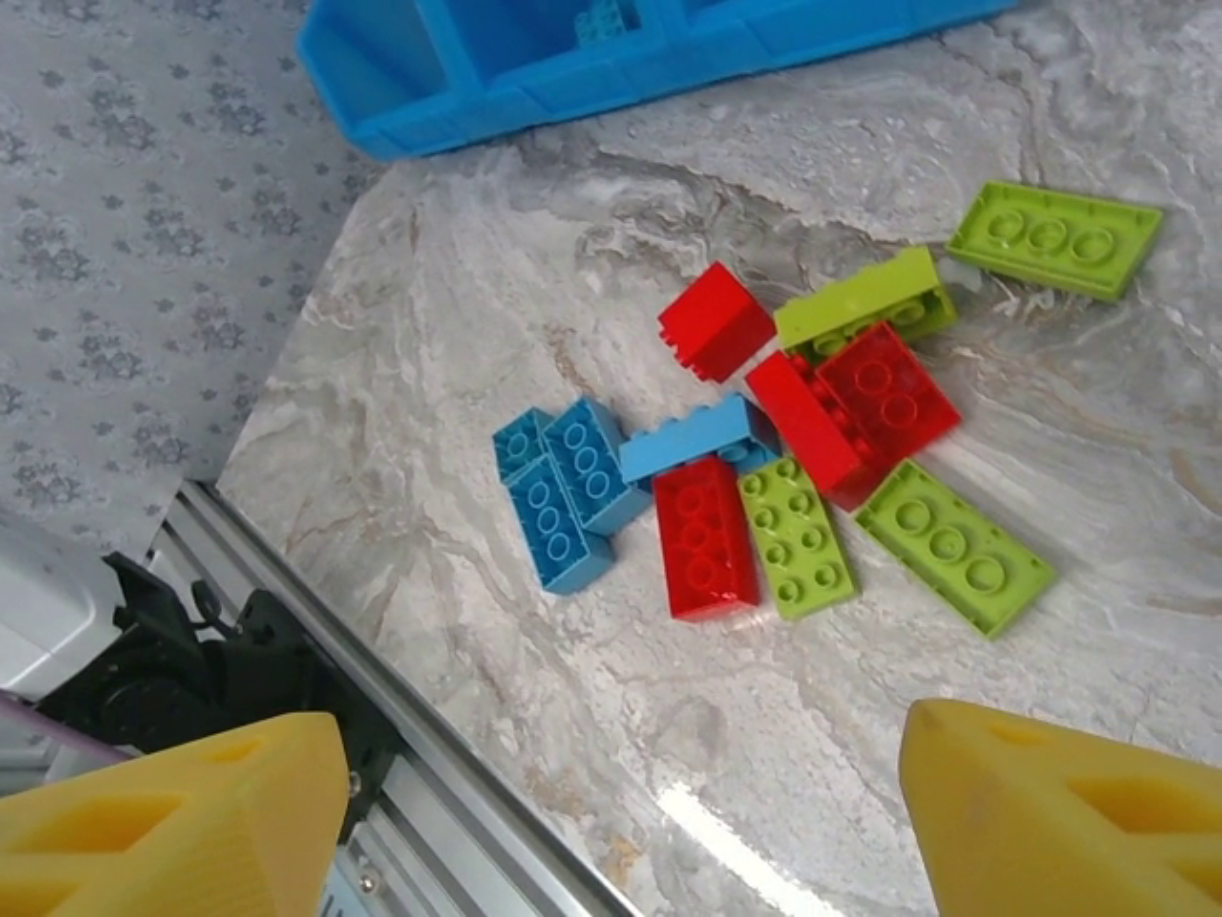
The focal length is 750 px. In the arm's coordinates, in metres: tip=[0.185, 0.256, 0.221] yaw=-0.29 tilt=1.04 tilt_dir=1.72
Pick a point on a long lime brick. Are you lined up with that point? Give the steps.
Long lime brick: pixel (936, 533)
Going straight down, the gripper lands at: (994, 780)
Gap right in the image ≈ 0.002 m
Gap up in the image ≈ 0.081 m
Image right, in the arm's axes = (cos(yaw), sin(yaw)) = (cos(-0.29), sin(-0.29)) = (0.958, -0.286)
Image up, in the arm's axes = (-sin(yaw), cos(yaw)) = (0.286, 0.958)
Move = gap right * image right + gap up * image up = 0.002 * (0.958, -0.286) + 0.081 * (0.286, 0.958) = (0.025, 0.077) m
Goal = tip + move = (0.185, 0.256) + (0.025, 0.077) = (0.210, 0.333) m
Length of the move = sqrt(0.025^2 + 0.077^2) = 0.081 m
Lined up (within 0.02 m)? 0.081 >= 0.02, so no
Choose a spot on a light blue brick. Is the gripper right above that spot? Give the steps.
Light blue brick: pixel (583, 438)
Going straight down, the gripper lands at: (994, 780)
Gap right in the image ≈ -0.146 m
Gap up in the image ≈ 0.161 m
Image right, in the arm's axes = (cos(yaw), sin(yaw)) = (cos(-0.29), sin(-0.29)) = (0.958, -0.286)
Image up, in the arm's axes = (-sin(yaw), cos(yaw)) = (0.286, 0.958)
Move = gap right * image right + gap up * image up = -0.146 * (0.958, -0.286) + 0.161 * (0.286, 0.958) = (-0.094, 0.196) m
Goal = tip + move = (0.185, 0.256) + (-0.094, 0.196) = (0.091, 0.452) m
Length of the move = sqrt((-0.094)^2 + 0.196^2) = 0.217 m
Lined up (within 0.02 m)? 0.217 >= 0.02, so no
